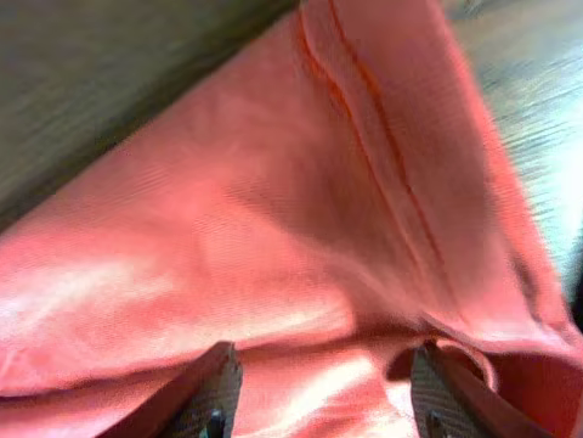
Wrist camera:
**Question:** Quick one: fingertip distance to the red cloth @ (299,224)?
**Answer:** 3.5 cm.

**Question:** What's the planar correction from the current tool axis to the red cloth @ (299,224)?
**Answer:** Left 0.7 cm, then up 2.6 cm.

